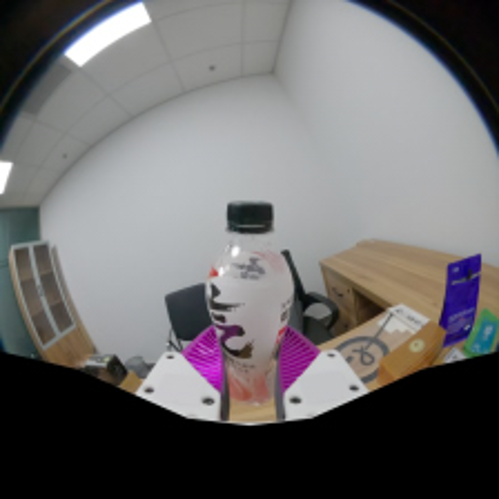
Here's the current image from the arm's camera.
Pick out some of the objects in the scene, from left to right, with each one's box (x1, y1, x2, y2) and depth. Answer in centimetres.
1. black office chair: [165, 283, 212, 352]; 131.3 cm
2. black office chair: [281, 250, 339, 345]; 95.2 cm
3. wooden desk: [321, 241, 499, 330]; 72.3 cm

